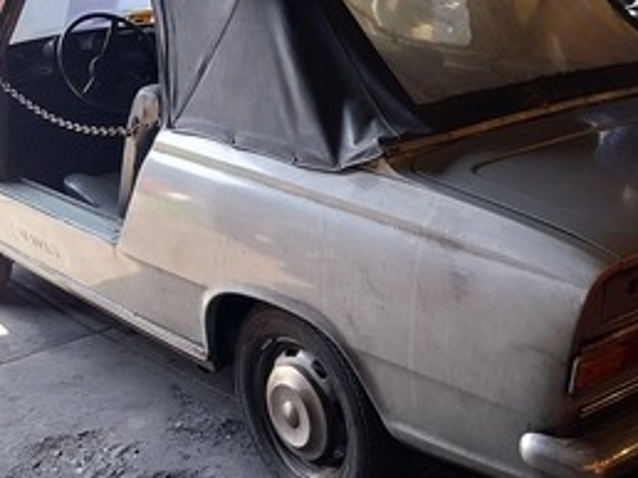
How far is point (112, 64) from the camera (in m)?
3.474
